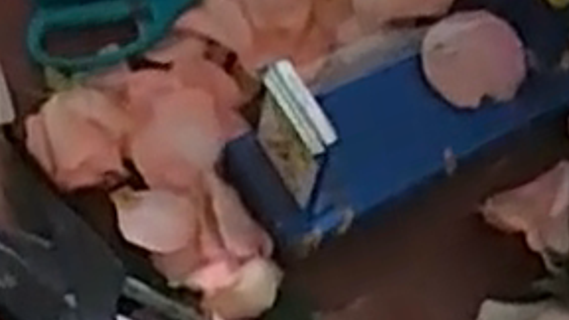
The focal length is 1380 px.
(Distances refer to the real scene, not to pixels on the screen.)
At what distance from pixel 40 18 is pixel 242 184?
13.6 centimetres

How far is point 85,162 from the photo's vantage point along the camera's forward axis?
0.631 m

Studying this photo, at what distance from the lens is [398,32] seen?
64.1cm

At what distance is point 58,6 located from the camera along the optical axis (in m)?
0.684

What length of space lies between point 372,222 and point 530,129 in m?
0.090

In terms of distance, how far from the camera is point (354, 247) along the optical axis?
65.7cm

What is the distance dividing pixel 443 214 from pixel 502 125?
5.2cm

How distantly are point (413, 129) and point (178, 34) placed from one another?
0.410 feet

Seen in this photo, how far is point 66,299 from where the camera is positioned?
619 millimetres

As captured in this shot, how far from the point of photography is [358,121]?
63.5cm

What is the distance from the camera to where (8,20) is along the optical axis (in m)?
0.679

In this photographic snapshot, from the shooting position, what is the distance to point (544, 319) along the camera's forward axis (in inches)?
24.47

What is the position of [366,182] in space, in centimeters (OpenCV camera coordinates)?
(3.8, 1.0, 63.8)

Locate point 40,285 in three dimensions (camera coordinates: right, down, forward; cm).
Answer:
(-11.0, 5.7, 61.9)

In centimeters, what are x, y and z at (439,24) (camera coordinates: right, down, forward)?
(7.1, -6.2, 64.0)

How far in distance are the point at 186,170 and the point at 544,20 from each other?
17.9 cm

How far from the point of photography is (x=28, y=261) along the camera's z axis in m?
0.622

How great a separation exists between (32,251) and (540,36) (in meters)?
0.254
